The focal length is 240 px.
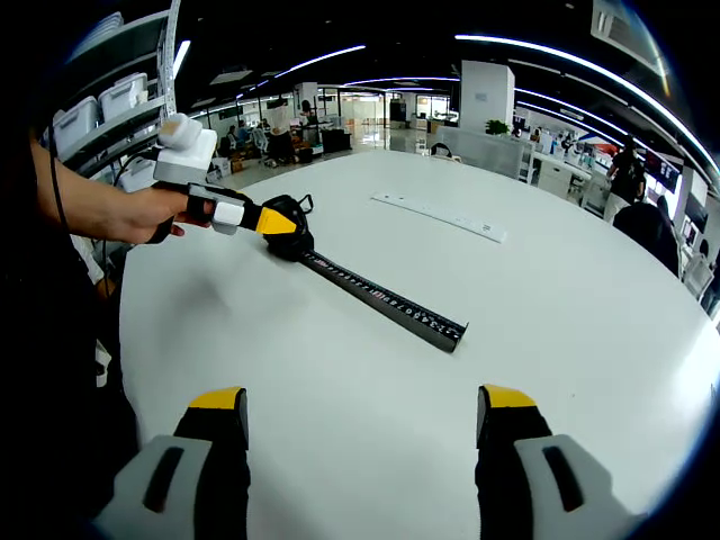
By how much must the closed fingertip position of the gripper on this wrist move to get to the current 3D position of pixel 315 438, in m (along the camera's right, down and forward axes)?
(-0.042, 0.064, 0.027)

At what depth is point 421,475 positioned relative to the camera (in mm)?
126

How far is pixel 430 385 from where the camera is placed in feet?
0.613

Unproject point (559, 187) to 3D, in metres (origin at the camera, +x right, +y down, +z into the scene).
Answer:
(2.323, -1.067, 1.962)

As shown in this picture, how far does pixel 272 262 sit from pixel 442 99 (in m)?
6.457

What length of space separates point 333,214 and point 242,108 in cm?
659.0

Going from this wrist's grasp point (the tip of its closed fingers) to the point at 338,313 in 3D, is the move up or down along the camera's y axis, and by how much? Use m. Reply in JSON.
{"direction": "up", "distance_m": 0.022}

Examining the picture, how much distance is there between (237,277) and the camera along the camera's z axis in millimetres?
311

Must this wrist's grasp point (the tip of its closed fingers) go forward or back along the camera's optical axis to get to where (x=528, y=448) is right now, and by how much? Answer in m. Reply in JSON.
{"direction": "back", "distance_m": 0.076}

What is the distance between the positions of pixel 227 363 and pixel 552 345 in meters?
0.354

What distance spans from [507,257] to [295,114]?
6198mm

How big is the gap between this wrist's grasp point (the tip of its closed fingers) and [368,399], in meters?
0.068

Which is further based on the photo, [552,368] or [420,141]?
[420,141]

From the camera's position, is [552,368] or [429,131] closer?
[552,368]

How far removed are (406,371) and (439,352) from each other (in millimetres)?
39

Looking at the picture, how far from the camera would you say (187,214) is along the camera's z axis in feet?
0.675

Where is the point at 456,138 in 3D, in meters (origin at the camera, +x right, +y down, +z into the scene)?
(0.430, -0.646, 0.918)

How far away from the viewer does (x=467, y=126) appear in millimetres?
4170

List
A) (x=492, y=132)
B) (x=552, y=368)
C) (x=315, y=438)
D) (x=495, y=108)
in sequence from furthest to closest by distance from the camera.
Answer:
(x=495, y=108), (x=492, y=132), (x=552, y=368), (x=315, y=438)

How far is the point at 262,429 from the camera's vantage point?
0.154 meters

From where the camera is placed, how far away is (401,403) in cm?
17.6

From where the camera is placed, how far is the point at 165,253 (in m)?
0.387

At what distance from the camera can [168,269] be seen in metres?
0.339

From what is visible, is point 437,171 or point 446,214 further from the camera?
point 437,171

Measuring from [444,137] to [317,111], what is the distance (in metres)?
5.370

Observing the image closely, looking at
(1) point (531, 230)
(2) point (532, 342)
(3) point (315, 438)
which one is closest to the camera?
(3) point (315, 438)

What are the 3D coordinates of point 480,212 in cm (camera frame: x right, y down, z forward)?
(25.7, -14.3, 46.7)
